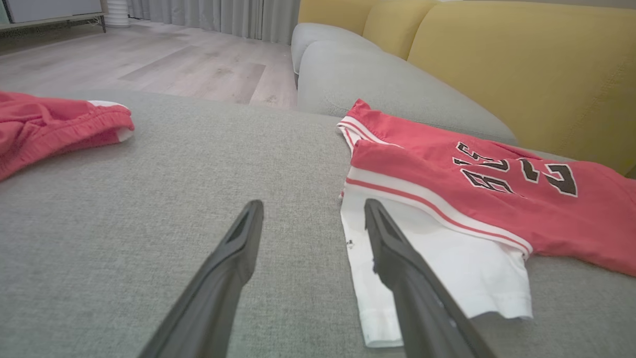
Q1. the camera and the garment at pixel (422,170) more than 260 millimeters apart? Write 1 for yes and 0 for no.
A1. 0

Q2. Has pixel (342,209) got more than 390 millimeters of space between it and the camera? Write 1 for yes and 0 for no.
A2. 0

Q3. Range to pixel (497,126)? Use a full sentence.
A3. Relative to the camera, pixel (497,126) sits at a depth of 669 millimeters.

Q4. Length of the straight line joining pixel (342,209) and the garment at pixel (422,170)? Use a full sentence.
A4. The actual distance between pixel (342,209) and the garment at pixel (422,170) is close to 69 millimeters.

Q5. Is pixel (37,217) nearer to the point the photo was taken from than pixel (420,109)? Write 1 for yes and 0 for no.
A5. 1

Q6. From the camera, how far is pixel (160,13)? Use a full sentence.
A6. Relative to the camera, pixel (160,13) sits at a depth of 2986 millimeters.

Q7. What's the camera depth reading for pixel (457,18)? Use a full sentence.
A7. From the viewpoint of this photo, pixel (457,18) is 1098 millimeters away.

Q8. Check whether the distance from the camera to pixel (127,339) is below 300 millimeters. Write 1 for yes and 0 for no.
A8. 1

